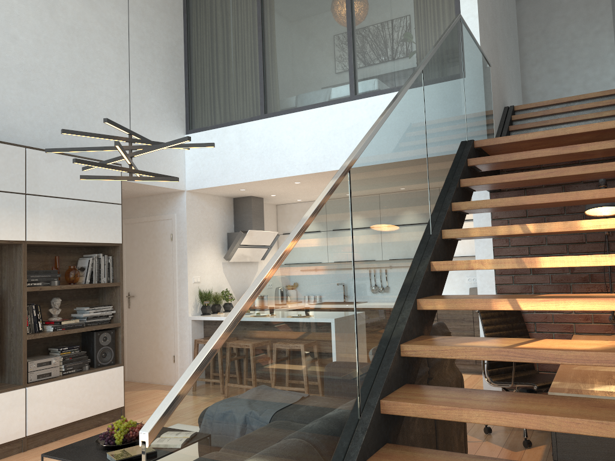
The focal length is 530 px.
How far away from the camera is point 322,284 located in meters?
1.79

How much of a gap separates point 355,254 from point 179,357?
5.05 metres

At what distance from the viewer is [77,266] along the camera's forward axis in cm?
509

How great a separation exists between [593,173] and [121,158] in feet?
9.54

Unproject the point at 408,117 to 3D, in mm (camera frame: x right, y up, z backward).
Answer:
(512, 577, -2712)

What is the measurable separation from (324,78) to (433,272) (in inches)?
140

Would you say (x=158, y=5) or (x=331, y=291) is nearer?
(x=331, y=291)

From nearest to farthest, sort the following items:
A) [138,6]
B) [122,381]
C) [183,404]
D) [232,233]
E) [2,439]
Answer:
[183,404] → [2,439] → [122,381] → [138,6] → [232,233]

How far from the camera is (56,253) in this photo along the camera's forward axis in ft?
16.3

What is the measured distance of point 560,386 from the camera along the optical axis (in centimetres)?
264

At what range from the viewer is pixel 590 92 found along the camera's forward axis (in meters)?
8.11

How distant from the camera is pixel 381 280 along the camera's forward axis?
2.25 metres

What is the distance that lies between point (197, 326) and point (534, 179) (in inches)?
180

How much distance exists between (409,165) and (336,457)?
1.47m

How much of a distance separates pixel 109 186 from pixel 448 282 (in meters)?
4.59

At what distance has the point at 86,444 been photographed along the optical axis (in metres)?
3.30

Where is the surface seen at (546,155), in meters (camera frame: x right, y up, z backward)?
(1.53, 0.48, -3.41)

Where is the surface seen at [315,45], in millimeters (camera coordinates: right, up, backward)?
(82, 2033, -5844)

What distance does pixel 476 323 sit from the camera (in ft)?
21.6

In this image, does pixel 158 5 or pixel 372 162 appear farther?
pixel 158 5

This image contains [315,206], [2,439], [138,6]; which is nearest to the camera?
[315,206]

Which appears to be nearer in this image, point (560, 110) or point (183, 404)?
point (183, 404)

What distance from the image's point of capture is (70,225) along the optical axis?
187 inches
